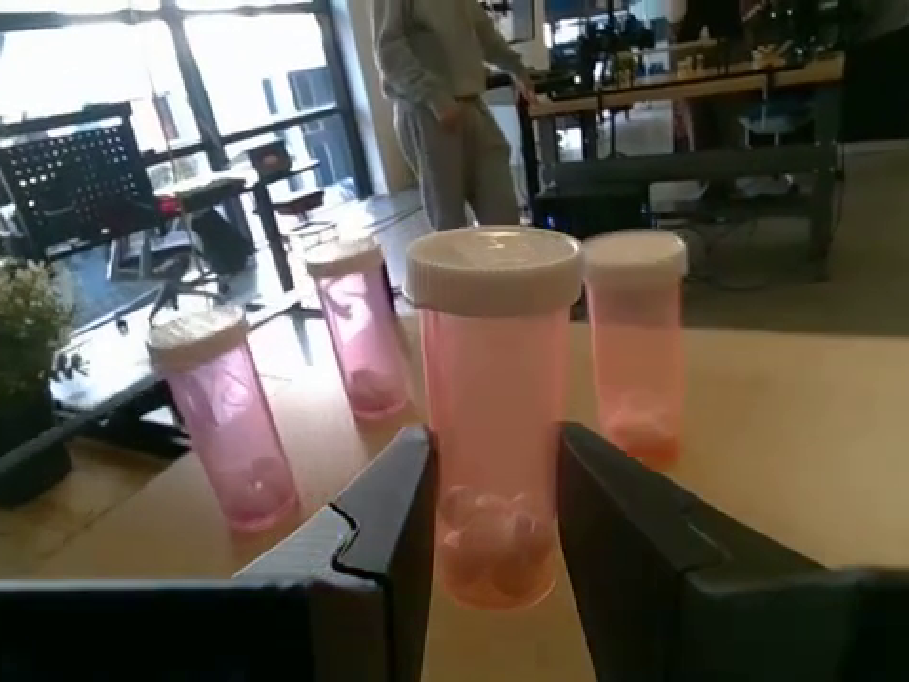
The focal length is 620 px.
i wonder if the pink white-capped plastic medicine bottle at pixel column 345, row 263 is wider than 0.97cm
[A] No
[B] Yes
Answer:
B
How far away does the pink white-capped plastic medicine bottle at pixel column 345, row 263 sit from the point where this was shot?
[A] 43cm
[B] 20cm
Answer:
B
what length is the pink white-capped plastic medicine bottle at pixel column 345, row 263
[A] 7cm
[B] 14cm
Answer:
A
